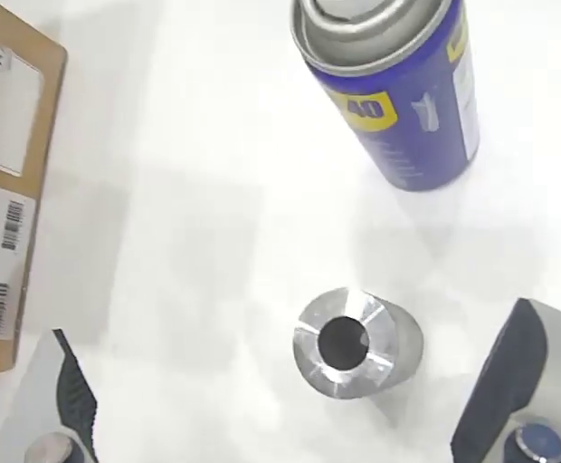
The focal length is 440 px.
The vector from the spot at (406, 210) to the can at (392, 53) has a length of 9.4 centimeters.
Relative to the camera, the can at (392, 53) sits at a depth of 10.9 centimeters.
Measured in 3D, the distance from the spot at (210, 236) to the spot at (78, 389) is 14.8 centimeters.
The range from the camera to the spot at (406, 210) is 19.1 centimeters.
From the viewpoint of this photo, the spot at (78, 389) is 9.5 centimeters away.
